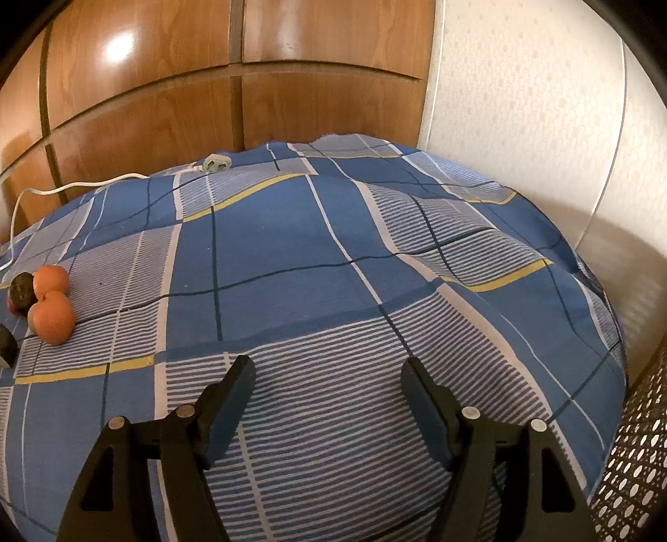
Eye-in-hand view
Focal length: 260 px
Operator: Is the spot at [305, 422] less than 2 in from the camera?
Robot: No.
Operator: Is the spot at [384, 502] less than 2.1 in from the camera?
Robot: No.
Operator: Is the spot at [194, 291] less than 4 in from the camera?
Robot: No.
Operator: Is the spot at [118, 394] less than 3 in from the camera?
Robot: No.
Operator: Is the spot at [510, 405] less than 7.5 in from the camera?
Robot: Yes.
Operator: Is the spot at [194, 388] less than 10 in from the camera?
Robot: Yes.
